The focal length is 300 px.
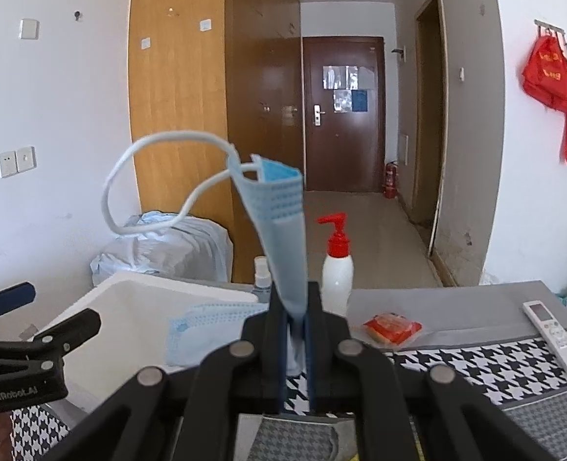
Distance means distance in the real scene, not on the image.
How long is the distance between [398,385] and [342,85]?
12.634 feet

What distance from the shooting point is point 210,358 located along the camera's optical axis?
0.077m

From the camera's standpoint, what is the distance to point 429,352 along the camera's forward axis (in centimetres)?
37.5

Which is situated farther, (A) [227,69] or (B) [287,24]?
(B) [287,24]

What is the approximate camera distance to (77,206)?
1123 mm

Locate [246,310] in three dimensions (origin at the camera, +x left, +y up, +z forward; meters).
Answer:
(0.019, -0.041, 0.150)

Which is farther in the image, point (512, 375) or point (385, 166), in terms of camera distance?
point (385, 166)

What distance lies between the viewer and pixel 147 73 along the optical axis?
1294mm

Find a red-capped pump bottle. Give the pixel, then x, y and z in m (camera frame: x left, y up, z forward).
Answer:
(337,270), at (-0.065, -0.050, 0.360)

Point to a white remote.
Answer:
(555,336)

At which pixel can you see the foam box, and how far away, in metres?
(137,319), 0.308 metres

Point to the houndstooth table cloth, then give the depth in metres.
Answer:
(489, 368), 0.317 metres

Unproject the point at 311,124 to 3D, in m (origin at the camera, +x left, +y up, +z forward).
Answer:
(-0.357, 1.343, 3.637)

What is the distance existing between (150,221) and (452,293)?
4.840 ft

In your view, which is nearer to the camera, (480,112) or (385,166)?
(480,112)

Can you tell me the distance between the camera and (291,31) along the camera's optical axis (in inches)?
103.72

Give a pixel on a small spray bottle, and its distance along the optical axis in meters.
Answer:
(261, 276), 0.417 meters

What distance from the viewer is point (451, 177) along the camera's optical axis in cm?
169.5

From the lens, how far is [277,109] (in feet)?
7.545

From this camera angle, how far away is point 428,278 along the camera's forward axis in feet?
6.162

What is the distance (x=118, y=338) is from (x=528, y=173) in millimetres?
1539

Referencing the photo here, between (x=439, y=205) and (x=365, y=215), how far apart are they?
113.1 cm

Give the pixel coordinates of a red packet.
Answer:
(391, 327)
